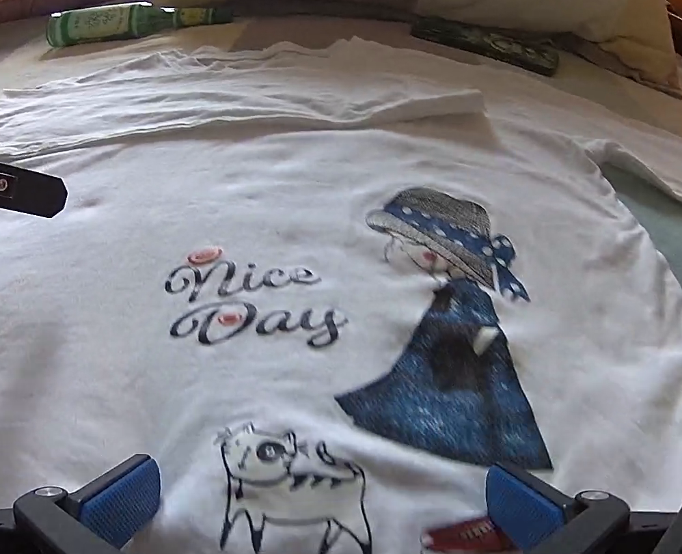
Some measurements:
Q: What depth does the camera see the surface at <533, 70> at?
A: 48.0 centimetres
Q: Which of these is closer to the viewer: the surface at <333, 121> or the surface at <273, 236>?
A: The surface at <273, 236>
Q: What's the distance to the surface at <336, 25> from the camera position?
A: 53.8 centimetres
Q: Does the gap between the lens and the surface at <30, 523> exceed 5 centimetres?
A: Yes
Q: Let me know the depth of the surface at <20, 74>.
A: 47.0 centimetres
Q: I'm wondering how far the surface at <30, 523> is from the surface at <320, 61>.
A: 41.8 centimetres
